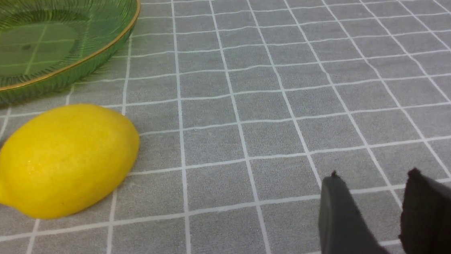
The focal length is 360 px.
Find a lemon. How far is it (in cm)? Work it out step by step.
Location: (68, 155)
Edge pixels: (38, 115), (88, 207)
Apparent span = √((88 − 38)² + (207 − 115)²) = 105 px
Real span ≈ 6.6 cm
Distance = focal length × real span / apparent span = 360 × 6.6 / 105 = 22.6 cm
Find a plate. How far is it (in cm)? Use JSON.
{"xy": [53, 13], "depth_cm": 43.9}
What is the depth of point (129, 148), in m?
0.248
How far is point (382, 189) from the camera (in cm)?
25.8
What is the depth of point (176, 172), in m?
0.267
